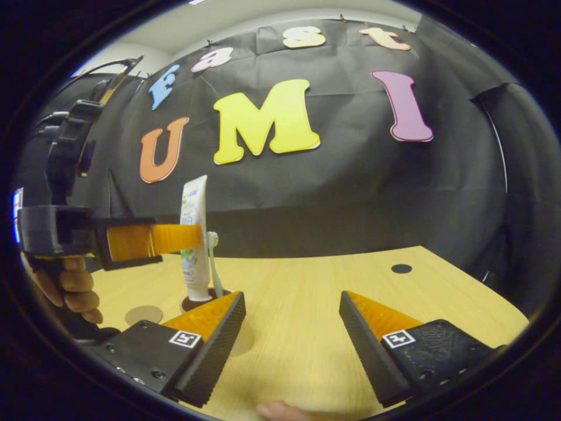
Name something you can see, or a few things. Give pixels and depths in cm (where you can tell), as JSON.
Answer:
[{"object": "brown round coaster", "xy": [143, 314]}, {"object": "light wooden bench", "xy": [295, 327], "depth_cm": 24.7}]

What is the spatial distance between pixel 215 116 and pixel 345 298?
2.424ft

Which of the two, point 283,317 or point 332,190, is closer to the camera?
point 283,317

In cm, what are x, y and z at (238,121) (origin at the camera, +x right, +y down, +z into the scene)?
(-14.9, -35.0, 57.0)

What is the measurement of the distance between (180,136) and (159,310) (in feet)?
2.313

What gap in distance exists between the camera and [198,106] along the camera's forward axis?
621 millimetres

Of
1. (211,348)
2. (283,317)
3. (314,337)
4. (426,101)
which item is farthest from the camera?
(426,101)

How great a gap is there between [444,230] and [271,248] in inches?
22.76

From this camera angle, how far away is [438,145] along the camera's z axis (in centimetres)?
37.5

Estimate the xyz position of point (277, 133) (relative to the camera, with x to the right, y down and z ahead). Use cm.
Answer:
(-1.1, -27.0, 53.5)

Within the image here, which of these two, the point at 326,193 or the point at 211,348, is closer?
the point at 211,348

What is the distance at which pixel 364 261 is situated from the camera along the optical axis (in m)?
0.462

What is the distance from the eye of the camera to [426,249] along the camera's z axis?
0.435 meters

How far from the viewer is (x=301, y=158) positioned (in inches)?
20.48

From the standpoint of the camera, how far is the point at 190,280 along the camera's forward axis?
19.6 centimetres

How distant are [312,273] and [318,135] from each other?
0.436 metres

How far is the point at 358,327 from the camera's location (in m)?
0.086

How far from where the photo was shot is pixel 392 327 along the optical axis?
0.072 m
